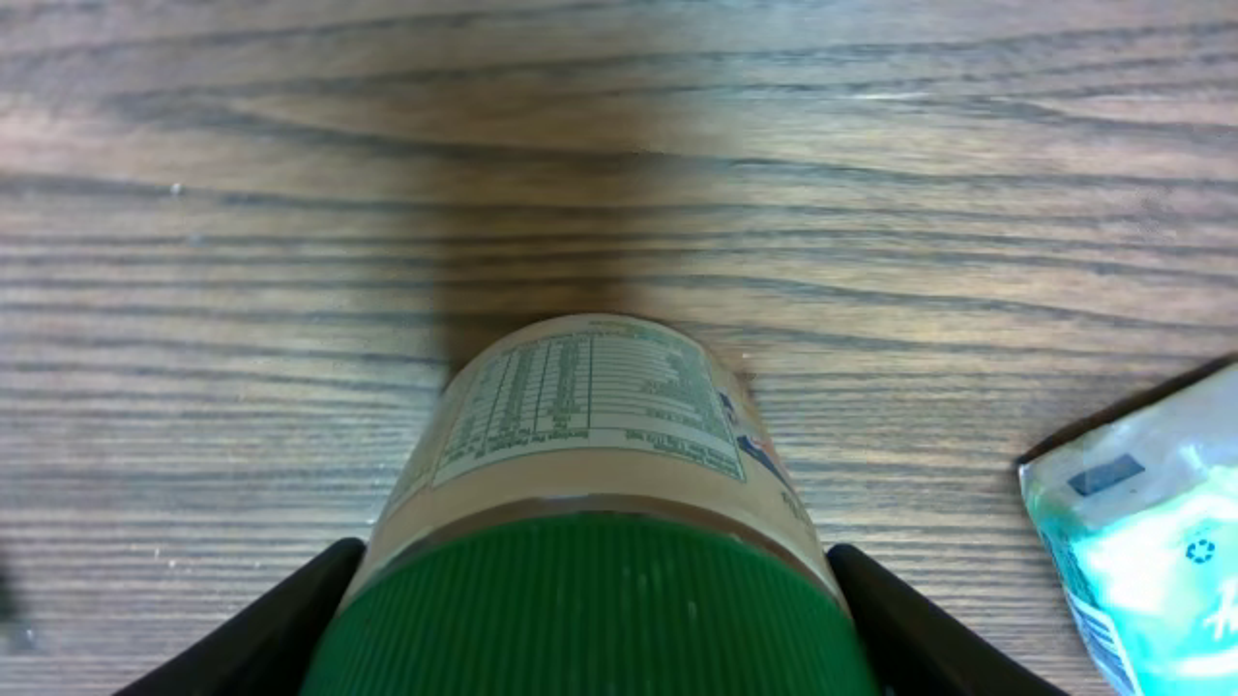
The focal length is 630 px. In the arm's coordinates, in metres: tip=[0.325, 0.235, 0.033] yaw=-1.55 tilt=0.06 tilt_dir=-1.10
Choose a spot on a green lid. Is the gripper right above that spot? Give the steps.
Green lid: pixel (594, 602)
Going straight down, the gripper lands at: (603, 439)
Error right in the image ~ -0.004 m
Error up in the image ~ 0.024 m (as if seen from straight overhead; perspective puts the point's pixel below the landing spot)
Image right, in the arm's axes = (cos(yaw), sin(yaw)) = (cos(-1.55), sin(-1.55)) = (0.021, -1.000)
Image up, in the arm's axes = (-sin(yaw), cos(yaw)) = (1.000, 0.021)
Move = error right * image right + error up * image up = -0.004 * (0.021, -1.000) + 0.024 * (1.000, 0.021) = (0.024, 0.005) m
Target = tip + move = (0.325, 0.235) + (0.024, 0.005) = (0.349, 0.240) m
Distance to move = sqrt(0.024**2 + 0.005**2) = 0.025 m
Lined up (within 0.02 m)? 0.025 >= 0.02, so no
